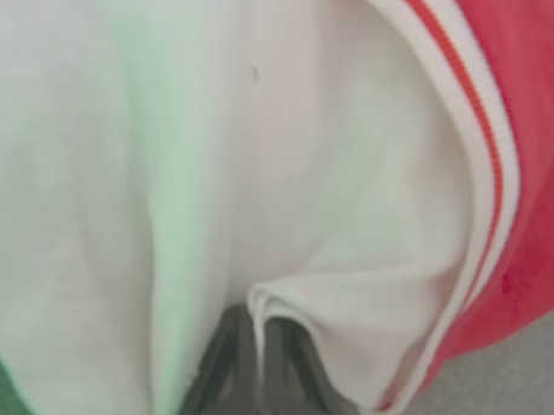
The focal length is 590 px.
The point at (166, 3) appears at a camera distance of 8.7 centimetres.
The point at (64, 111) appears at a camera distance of 7.8 centimetres.
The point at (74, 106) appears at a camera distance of 7.9 centimetres.
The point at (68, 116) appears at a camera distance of 7.9 centimetres.
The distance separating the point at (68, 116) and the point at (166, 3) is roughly 2.3 centimetres.
